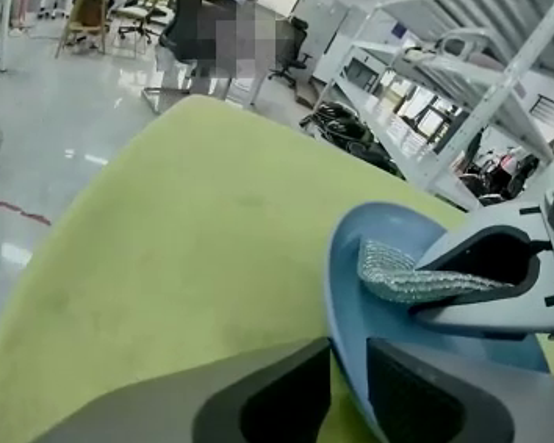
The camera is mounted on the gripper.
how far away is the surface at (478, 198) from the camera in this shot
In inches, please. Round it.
41in.
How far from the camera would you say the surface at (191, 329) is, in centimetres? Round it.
11cm.
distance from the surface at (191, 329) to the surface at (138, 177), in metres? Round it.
0.11m.
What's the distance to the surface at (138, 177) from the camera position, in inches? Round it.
6in.
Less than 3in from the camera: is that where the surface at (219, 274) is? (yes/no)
No.
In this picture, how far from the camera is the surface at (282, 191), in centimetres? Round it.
22cm.
